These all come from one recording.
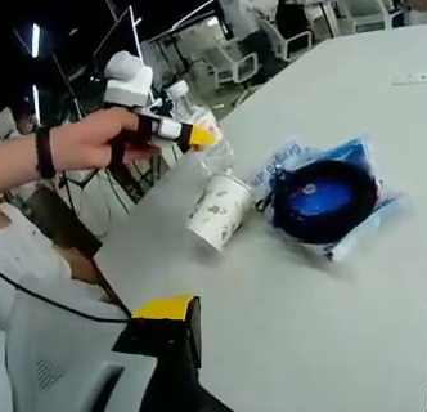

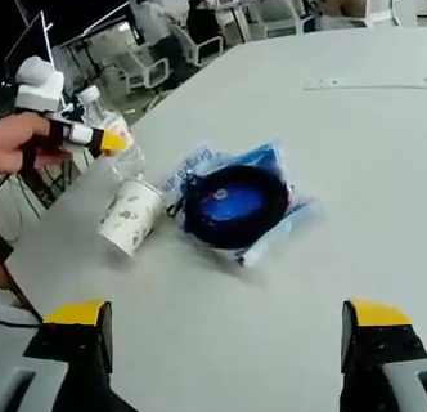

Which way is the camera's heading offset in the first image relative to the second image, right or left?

left

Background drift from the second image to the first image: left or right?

right

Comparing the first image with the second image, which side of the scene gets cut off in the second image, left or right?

left

